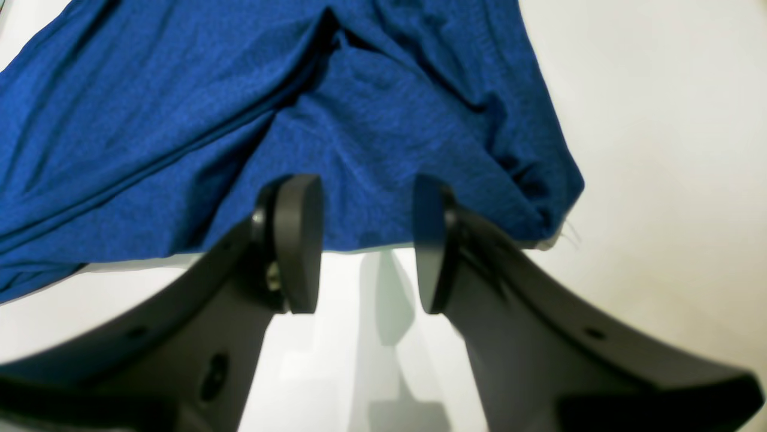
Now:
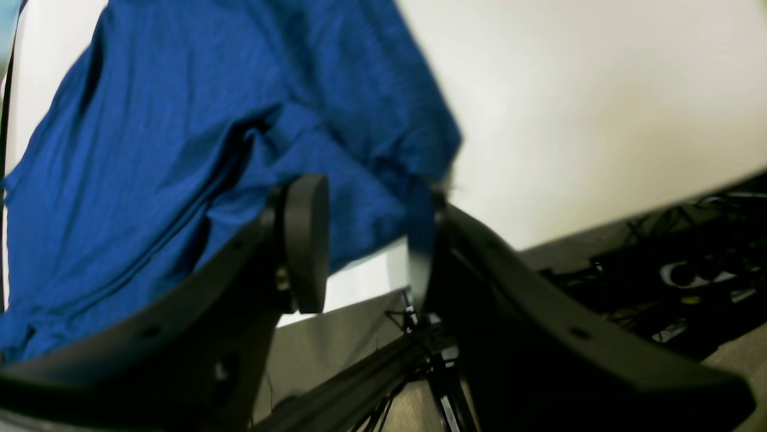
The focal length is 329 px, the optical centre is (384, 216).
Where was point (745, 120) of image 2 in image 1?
out of view
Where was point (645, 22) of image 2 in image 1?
out of view
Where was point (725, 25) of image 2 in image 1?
out of view
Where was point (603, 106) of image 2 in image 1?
out of view
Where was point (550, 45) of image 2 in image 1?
out of view
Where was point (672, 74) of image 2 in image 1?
out of view
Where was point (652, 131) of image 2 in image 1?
out of view
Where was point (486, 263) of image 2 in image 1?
on the gripper
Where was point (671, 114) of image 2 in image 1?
out of view
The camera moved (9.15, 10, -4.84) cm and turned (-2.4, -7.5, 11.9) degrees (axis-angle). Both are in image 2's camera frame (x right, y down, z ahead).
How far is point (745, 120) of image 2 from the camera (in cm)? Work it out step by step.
Same point in image 1: out of view, so can't triangulate
Depth ≈ 10.1 cm
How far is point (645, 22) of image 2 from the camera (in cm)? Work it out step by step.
Same point in image 1: out of view, so can't triangulate
Depth ≈ 11.4 cm
